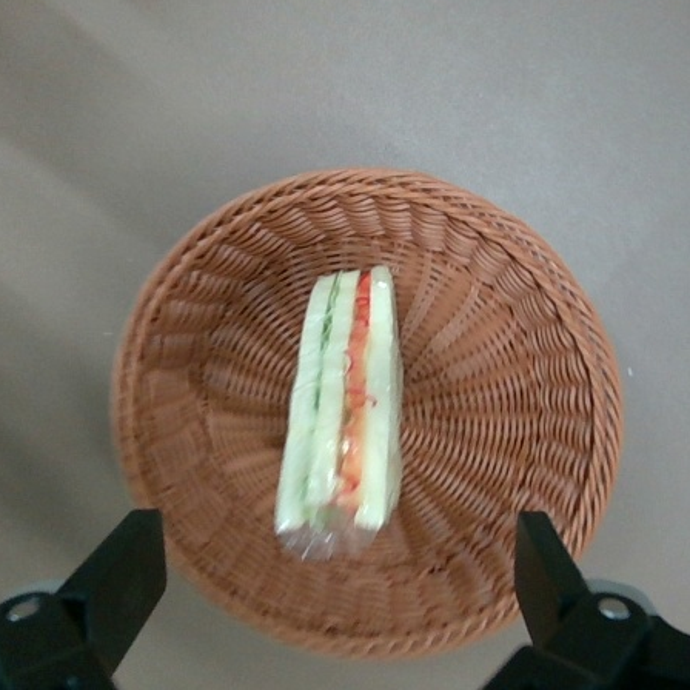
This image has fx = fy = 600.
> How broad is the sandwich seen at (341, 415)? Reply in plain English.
In reality, the sandwich seen at (341, 415) is 5.5 centimeters wide.
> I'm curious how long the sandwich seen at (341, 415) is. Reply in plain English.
At full length, the sandwich seen at (341, 415) measures close to 15.6 centimeters.
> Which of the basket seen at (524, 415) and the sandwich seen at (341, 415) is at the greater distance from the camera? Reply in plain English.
Between the basket seen at (524, 415) and the sandwich seen at (341, 415), the object deeper in the scene is the basket.
